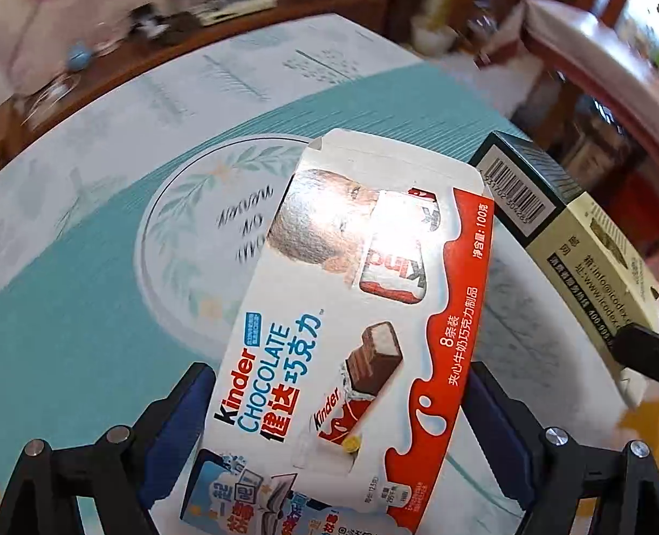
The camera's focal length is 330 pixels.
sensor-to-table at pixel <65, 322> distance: 8.3 in
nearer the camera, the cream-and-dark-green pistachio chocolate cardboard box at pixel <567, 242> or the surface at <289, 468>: the surface at <289, 468>
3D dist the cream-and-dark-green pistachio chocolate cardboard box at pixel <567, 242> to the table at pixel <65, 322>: 13.7 in
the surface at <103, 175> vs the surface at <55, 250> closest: the surface at <55, 250>
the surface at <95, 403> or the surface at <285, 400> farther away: the surface at <95, 403>
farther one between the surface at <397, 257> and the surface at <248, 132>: the surface at <248, 132>
